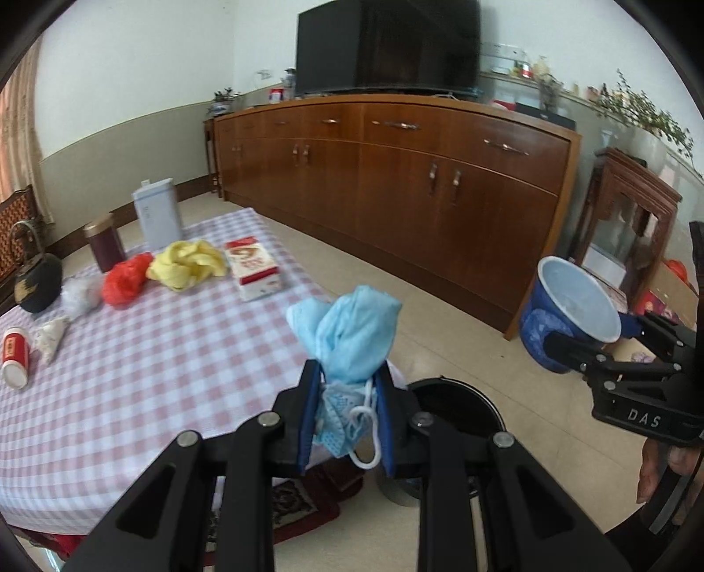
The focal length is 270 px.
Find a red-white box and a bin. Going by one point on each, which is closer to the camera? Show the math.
Red-white box: at (253, 266), depth ≈ 30.4 cm
Bin: at (458, 405), depth ≈ 48.2 cm
Compare the depths: 30.4 < 48.2
Closer to the camera: red-white box
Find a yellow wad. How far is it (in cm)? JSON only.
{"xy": [189, 264], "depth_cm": 31.4}
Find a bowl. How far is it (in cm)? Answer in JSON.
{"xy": [572, 308], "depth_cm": 16.8}
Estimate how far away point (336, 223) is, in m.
1.28
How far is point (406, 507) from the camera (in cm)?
46.0
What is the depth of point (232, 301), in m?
0.31
